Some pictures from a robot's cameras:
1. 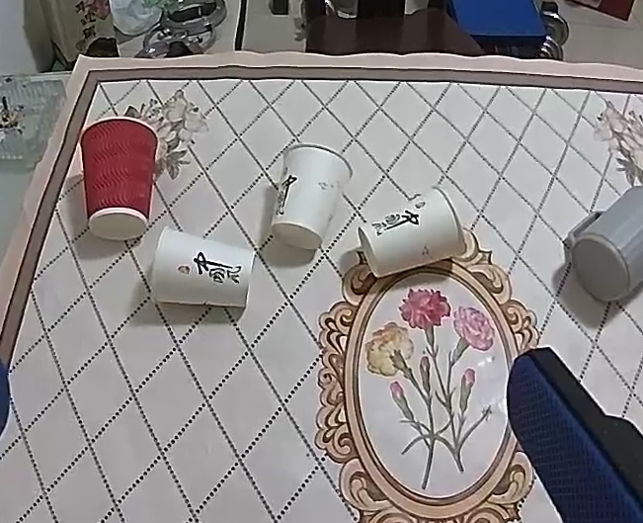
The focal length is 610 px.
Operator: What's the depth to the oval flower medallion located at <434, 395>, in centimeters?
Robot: Close to 53.4 cm.
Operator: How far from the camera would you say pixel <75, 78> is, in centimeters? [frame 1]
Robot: Somewhere near 74.4 cm.
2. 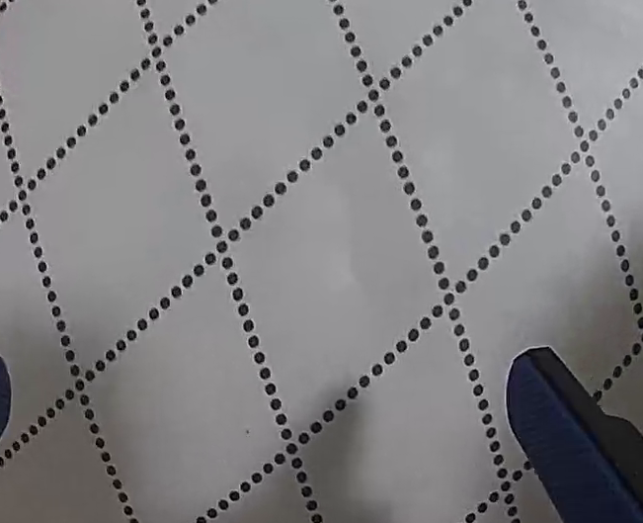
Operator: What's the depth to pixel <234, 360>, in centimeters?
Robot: Its depth is about 17.3 cm.
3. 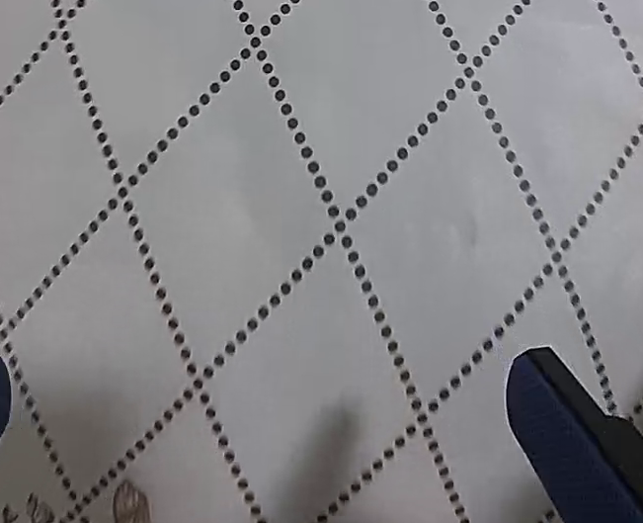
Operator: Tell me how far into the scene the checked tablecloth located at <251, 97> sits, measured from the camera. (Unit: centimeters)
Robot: Depth: 17.8 cm.
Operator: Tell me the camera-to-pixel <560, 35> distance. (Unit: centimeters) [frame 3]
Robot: Its depth is about 17.7 cm.
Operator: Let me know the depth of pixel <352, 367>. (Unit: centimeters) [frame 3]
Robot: Close to 17.6 cm.
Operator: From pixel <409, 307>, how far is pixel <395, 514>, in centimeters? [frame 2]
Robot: ~6.4 cm
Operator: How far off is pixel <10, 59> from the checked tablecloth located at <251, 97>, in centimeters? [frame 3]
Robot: I'd say 8.7 cm.
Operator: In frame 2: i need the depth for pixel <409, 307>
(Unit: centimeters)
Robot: Close to 17.2 cm.
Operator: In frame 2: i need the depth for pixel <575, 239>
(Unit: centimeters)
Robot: That's 17.1 cm.
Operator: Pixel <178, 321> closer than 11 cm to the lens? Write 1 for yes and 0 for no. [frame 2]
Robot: 0
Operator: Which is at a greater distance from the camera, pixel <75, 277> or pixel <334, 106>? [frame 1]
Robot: Pixel <334, 106>, by depth.
